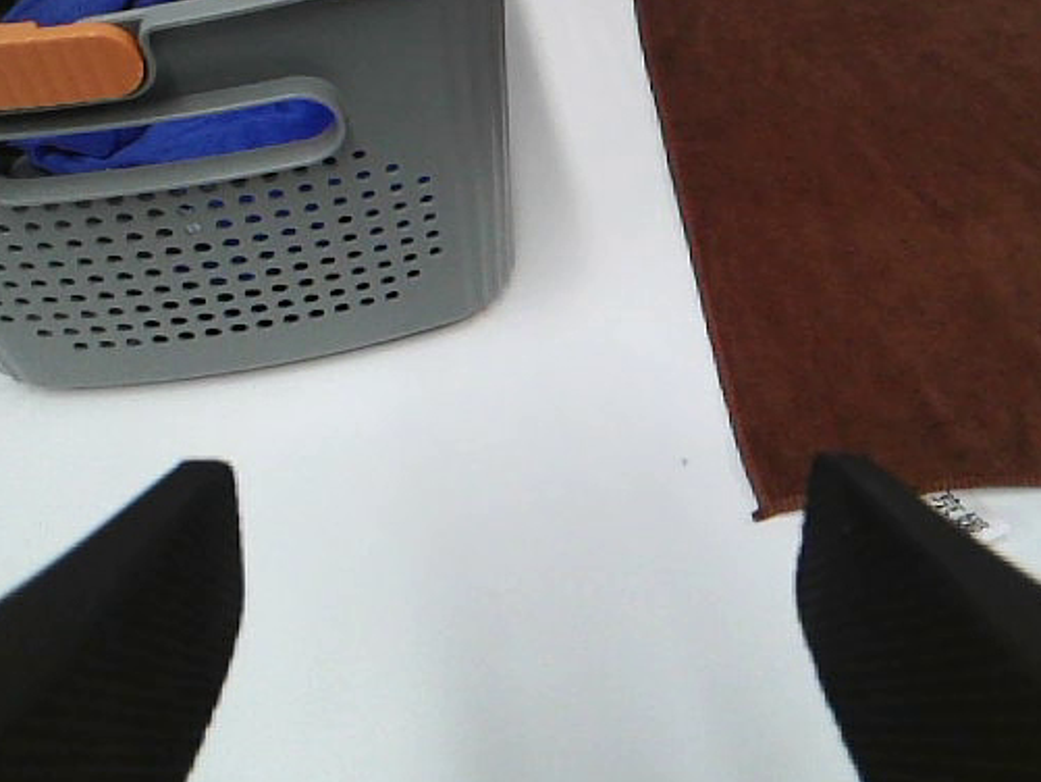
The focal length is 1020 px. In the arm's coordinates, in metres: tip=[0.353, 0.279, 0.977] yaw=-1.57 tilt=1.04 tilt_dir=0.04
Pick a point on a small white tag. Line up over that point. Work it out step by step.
Small white tag: at (994, 525)
Spot straight below the gripper: below the picture
Gap right in the picture ≈ 0.162 m
Gap up in the picture ≈ 0.109 m
Picture right, in the arm's axes = (cos(yaw), sin(yaw)) = (cos(-1.57), sin(-1.57)) = (0.001, -1.000)
Picture up, in the arm's axes = (-sin(yaw), cos(yaw)) = (1.000, 0.001)
Move = gap right × picture right + gap up × picture up = 0.162 × (0.001, -1.000) + 0.109 × (1.000, 0.001) = (0.109, -0.162) m
New position = tip + move = (0.353, 0.279) + (0.109, -0.162) = (0.462, 0.117) m
Distance to move = √(0.109² + (-0.162)²) = 0.195 m
Lined up to begin with (within 0.02 m)? 0.195 ≥ 0.02, so no
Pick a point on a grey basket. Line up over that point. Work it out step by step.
Grey basket: at (362, 233)
Spot straight below the gripper: below the picture
Gap right in the picture ≈ -0.064 m
Gap up in the picture ≈ 0.193 m
Picture right, in the arm's axes = (cos(yaw), sin(yaw)) = (cos(-1.57), sin(-1.57)) = (0.001, -1.000)
Picture up, in the arm's axes = (-sin(yaw), cos(yaw)) = (1.000, 0.001)
Move = gap right × picture right + gap up × picture up = -0.064 × (0.001, -1.000) + 0.193 × (1.000, 0.001) = (0.193, 0.064) m
New position = tip + move = (0.353, 0.279) + (0.193, 0.064) = (0.546, 0.343) m
Distance to move = √(0.193² + 0.064²) = 0.203 m
Lined up to begin with (within 0.02 m)? 0.203 ≥ 0.02, so no
